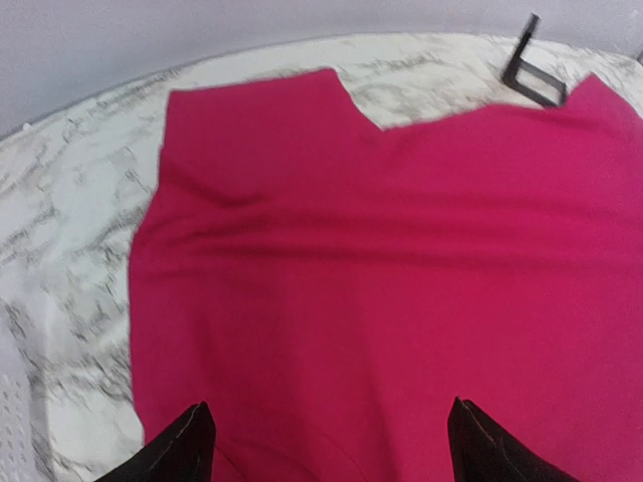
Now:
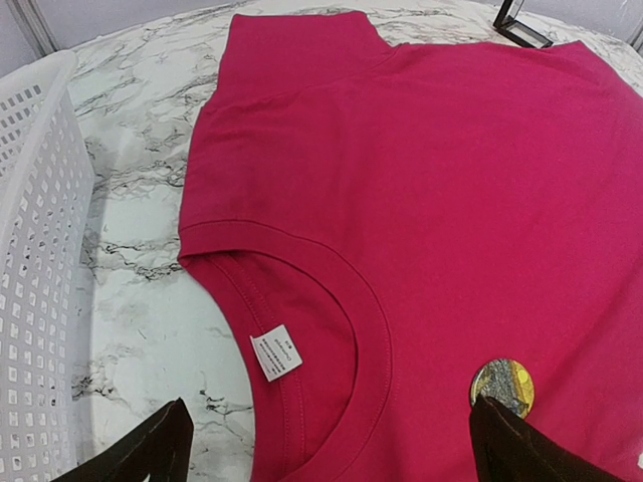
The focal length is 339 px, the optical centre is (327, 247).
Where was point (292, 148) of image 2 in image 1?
[236, 352]
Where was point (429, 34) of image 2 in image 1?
[415, 102]
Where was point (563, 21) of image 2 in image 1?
[567, 45]
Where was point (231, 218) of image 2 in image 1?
hidden
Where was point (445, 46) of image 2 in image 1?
[438, 123]
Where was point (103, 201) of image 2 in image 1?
[43, 401]
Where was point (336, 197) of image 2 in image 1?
[295, 428]
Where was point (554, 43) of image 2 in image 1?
[567, 86]
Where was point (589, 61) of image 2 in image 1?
[606, 105]
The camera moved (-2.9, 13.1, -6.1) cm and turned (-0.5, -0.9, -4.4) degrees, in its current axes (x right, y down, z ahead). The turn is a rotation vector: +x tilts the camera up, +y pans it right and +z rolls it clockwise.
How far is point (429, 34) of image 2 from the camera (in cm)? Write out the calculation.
In image 1: (415, 102)
Lens distortion: too large to triangulate
Estimated depth ≈ 34.6 cm
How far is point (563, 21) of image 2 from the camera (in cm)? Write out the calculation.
In image 1: (567, 45)
Lens distortion: too large to triangulate
Estimated depth ≈ 43.7 cm
